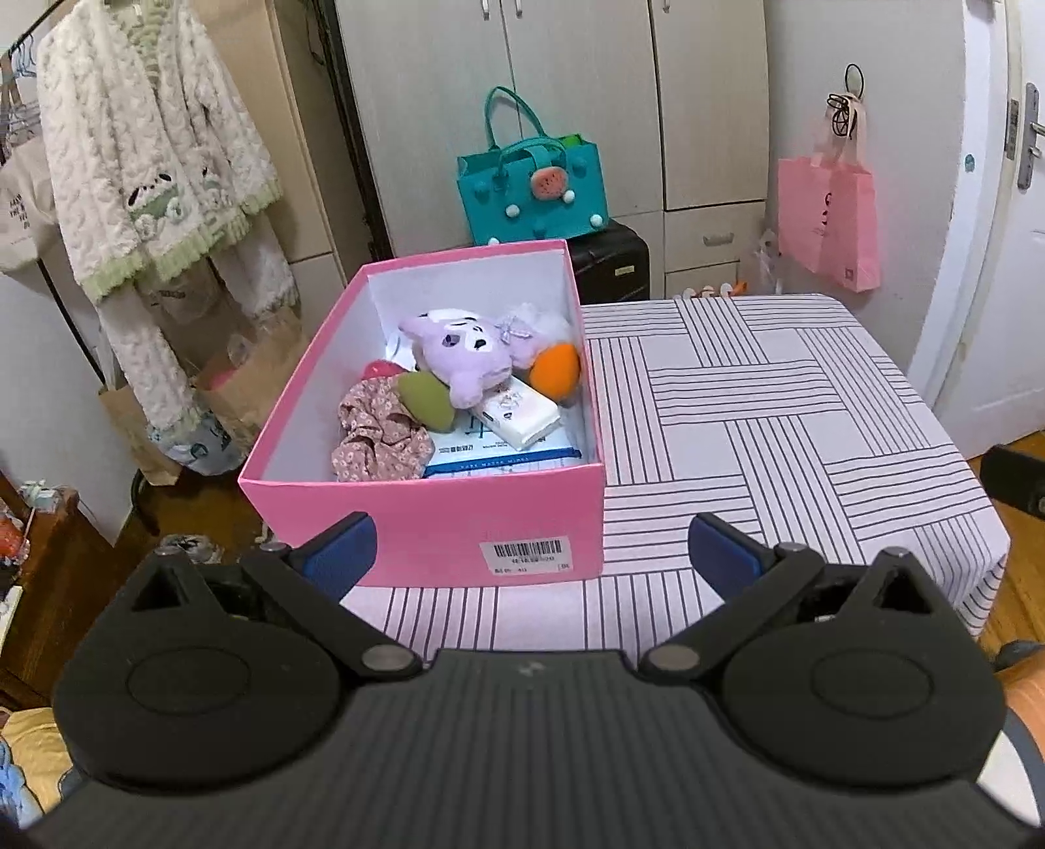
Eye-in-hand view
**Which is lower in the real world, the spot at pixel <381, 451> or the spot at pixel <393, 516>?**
spot at pixel <381, 451>

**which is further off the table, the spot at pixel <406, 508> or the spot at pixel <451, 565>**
spot at pixel <406, 508>

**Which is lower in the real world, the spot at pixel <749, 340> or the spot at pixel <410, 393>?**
spot at pixel <749, 340>

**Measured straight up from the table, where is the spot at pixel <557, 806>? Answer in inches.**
9.0

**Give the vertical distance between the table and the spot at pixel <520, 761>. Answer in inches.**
8.9

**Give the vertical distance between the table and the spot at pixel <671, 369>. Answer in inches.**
0.0

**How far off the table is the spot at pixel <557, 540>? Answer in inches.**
2.1

